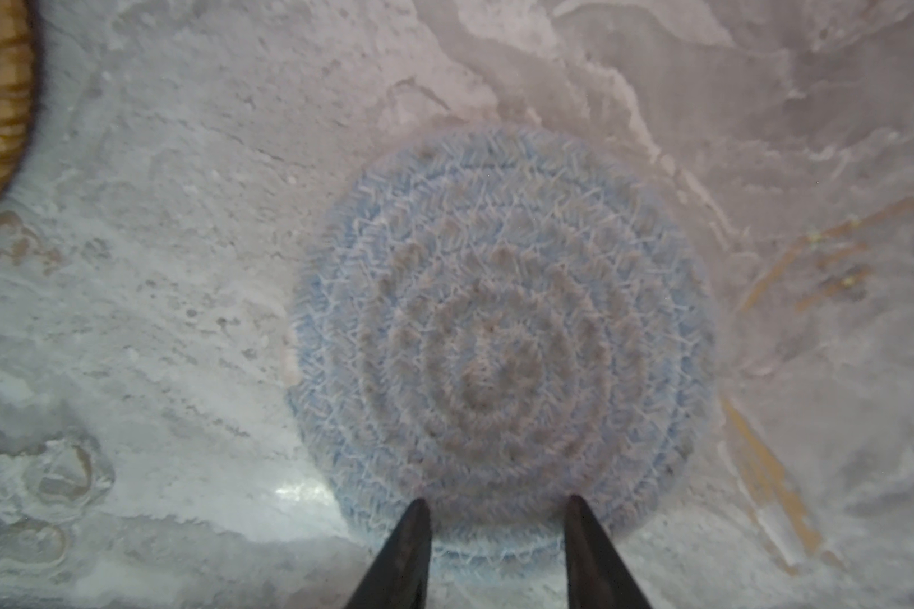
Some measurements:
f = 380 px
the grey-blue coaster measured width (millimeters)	105
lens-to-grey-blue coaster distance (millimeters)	92
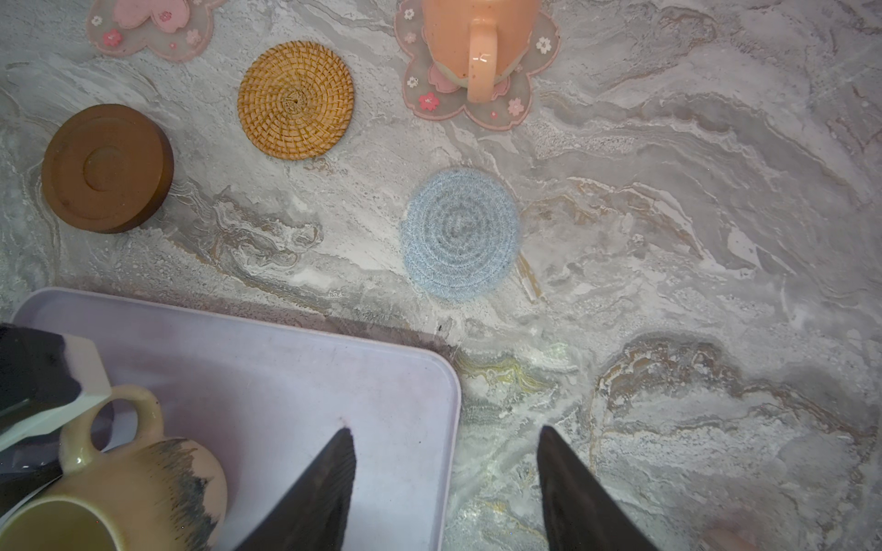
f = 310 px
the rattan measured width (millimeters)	108
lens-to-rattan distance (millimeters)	285
